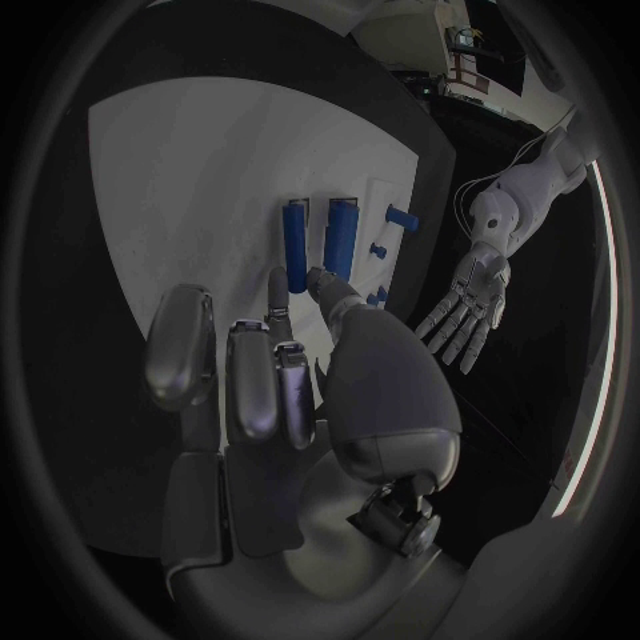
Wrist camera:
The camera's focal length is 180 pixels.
Query: Measure the block at x=342, y=234 to the spot at pixel x=423, y=180, straight line.
Result: 32.7 cm.
Query: depth from camera for the block at x=342, y=234
Result: 15.0 cm.
Query: What margin of depth does the spot at pixel x=368, y=242 have over the spot at pixel x=187, y=226?
Result: 15.0 cm.
Query: For the spot at pixel x=183, y=175 and the spot at pixel x=340, y=147, which is farther from the camera?
Result: The spot at pixel x=340, y=147.
